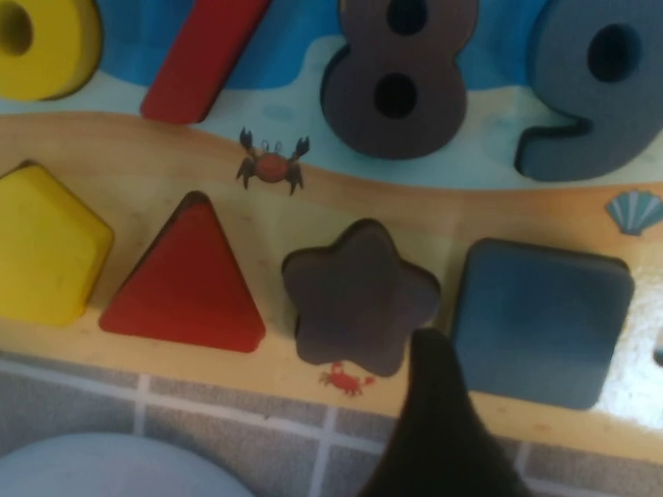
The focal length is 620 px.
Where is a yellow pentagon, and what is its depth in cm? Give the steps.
Position in the image: (47, 243)
Edge pixels: (56, 180), (56, 325)
Size in pixels = 325 - 180 = 145 px
True size ≈ 3.4 cm
Depth = focal length × true size / size in pixels = 620 × 3.4 / 145 = 14.5 cm
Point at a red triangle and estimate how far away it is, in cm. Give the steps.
Position in the image: (188, 283)
Edge pixels: (144, 255), (261, 338)
Size in pixels = √((261 - 144)² + (338 - 255)²) = 143 px
True size ≈ 3.4 cm
Depth = focal length × true size / size in pixels = 620 × 3.4 / 143 = 14.7 cm
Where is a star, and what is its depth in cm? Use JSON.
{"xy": [359, 295], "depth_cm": 14.2}
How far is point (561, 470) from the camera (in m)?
0.159
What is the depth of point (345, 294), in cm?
14.2
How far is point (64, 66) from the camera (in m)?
0.133
